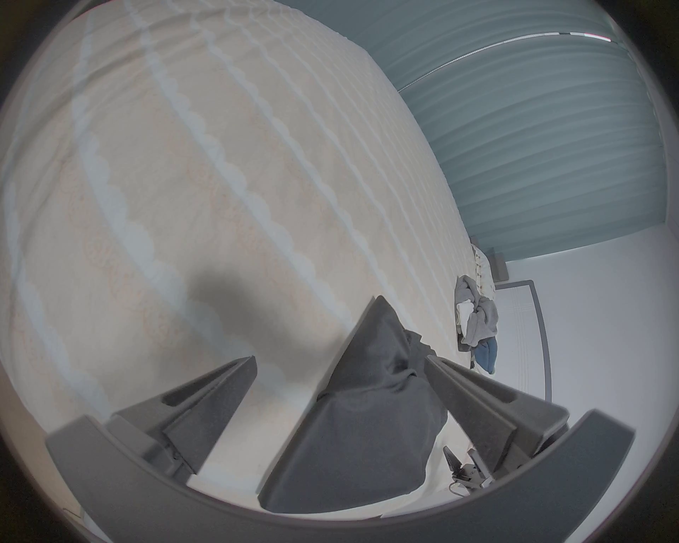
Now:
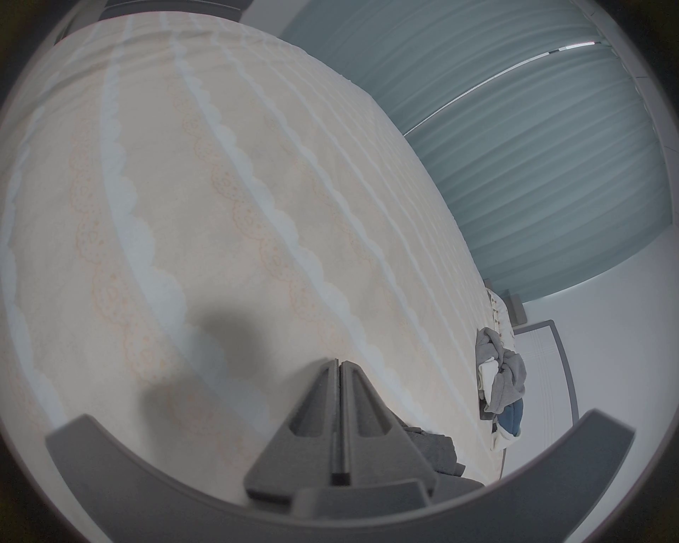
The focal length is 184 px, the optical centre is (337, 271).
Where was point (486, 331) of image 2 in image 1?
[465, 278]
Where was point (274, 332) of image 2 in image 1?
[333, 256]
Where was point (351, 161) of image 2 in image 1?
[360, 136]
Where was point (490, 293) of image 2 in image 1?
[475, 249]
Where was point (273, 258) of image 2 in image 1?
[327, 214]
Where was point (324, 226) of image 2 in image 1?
[349, 192]
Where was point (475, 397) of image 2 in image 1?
[453, 329]
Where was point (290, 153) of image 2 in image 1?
[321, 137]
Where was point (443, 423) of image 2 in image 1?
[427, 336]
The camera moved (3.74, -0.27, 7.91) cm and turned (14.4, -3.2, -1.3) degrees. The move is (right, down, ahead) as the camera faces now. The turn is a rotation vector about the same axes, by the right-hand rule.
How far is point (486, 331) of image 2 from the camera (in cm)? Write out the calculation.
In image 1: (465, 278)
Lens distortion: too large to triangulate
Depth by eye ≈ 40.6 cm
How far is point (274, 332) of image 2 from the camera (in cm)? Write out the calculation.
In image 1: (333, 256)
Lens distortion: small
With the camera's turn undone = (333, 256) rotated by (-14.4, 3.2, 1.3) degrees = (343, 303)
Disparity in x = 343 - 274 = 69 px
Pixels from centre = 343 - 337 = 6 px
Depth = (focal length * move right - pixels from centre * move ahead) / disparity = (184 * 3.74 - 6 * 7.91) / 69 = (688.16 - 47.46) / 69 = 640.7 / 69 = 9.3 cm
